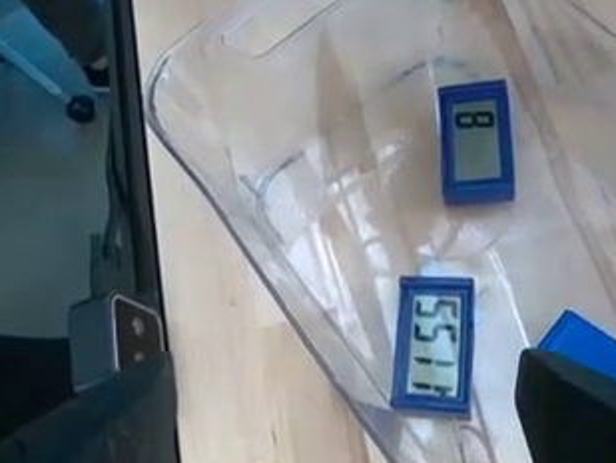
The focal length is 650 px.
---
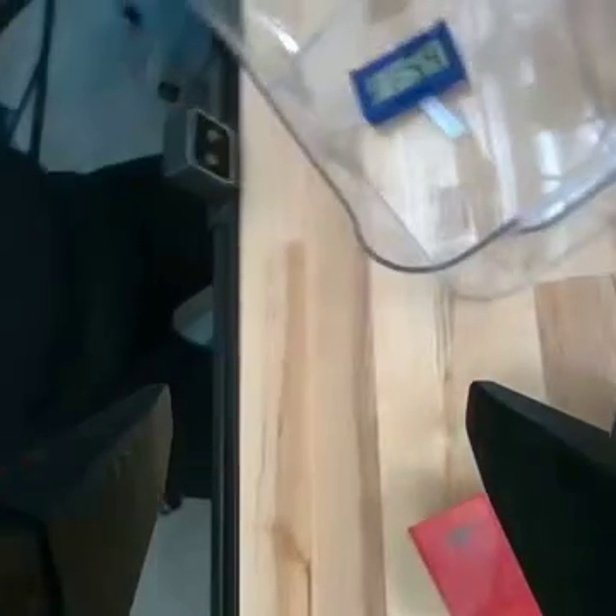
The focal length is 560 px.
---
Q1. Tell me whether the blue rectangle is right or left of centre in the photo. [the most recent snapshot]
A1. Right.

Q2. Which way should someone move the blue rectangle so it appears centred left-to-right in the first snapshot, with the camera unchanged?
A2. Left.

